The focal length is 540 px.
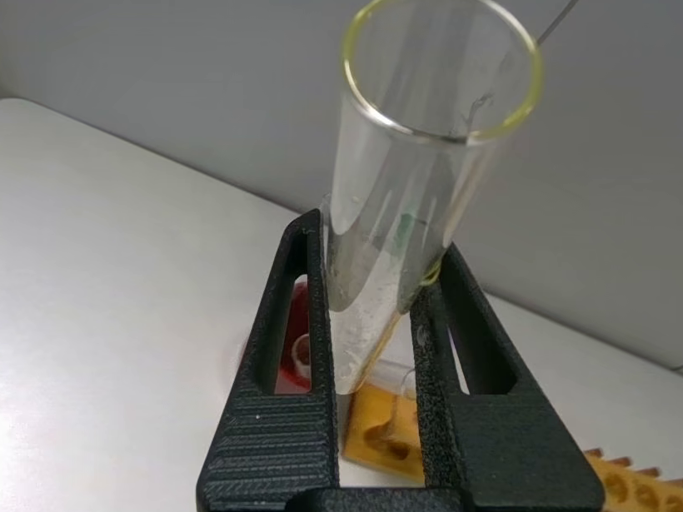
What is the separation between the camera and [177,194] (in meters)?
0.501

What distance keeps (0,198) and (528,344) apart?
51.6cm

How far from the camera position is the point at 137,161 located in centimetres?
50.2

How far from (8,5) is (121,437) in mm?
349

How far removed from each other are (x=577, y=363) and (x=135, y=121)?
51.2 cm

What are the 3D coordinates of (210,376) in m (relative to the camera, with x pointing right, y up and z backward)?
(-0.105, -0.096, -0.424)

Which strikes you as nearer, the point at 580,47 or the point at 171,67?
the point at 580,47

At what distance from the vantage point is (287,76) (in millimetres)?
422

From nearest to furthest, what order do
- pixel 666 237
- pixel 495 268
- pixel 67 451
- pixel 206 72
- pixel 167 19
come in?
1. pixel 67 451
2. pixel 167 19
3. pixel 206 72
4. pixel 666 237
5. pixel 495 268

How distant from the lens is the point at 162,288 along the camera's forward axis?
1.462ft

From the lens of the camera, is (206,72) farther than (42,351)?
Yes

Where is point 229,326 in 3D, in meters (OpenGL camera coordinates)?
(-0.095, -0.060, -0.452)

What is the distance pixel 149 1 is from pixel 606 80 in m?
0.334

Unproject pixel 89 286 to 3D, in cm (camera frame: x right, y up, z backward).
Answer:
(-20.3, -2.5, -42.3)

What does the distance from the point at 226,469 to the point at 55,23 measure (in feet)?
1.519

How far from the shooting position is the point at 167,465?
38.0 cm

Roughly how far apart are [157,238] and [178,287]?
5.1 cm

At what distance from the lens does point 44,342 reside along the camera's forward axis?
38.9 centimetres

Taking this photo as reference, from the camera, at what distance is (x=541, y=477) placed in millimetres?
70

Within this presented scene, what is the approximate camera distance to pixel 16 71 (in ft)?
1.528

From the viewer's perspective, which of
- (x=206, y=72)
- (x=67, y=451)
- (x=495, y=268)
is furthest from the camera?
(x=495, y=268)

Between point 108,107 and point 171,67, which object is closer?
point 171,67

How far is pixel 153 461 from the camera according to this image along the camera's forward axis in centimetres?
37.8
